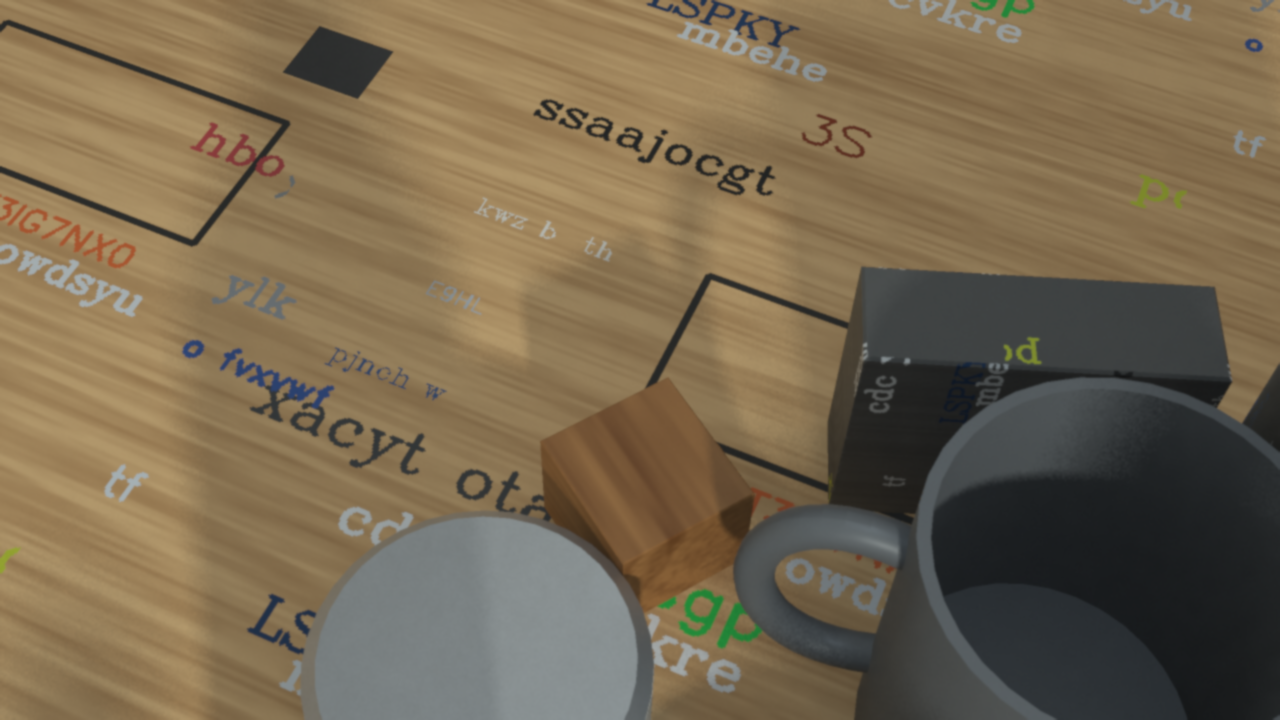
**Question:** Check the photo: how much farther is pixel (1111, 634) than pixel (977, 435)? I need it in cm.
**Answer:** The range offset of pixel (1111, 634) beyond pixel (977, 435) is 7.5 cm.

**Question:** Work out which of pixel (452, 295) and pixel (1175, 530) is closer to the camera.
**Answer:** Of pixel (452, 295) and pixel (1175, 530), nearest the camera position is pixel (1175, 530).

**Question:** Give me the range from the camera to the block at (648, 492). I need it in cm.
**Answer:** Relative to the camera, the block at (648, 492) sits at a depth of 40.7 cm.

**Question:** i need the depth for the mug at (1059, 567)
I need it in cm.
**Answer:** Relative to the camera, the mug at (1059, 567) sits at a depth of 41.9 cm.

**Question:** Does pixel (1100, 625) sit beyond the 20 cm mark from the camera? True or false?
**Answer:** True

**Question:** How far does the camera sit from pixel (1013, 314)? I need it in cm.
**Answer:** Along the camera's viewing axis, pixel (1013, 314) is 39.2 cm out.

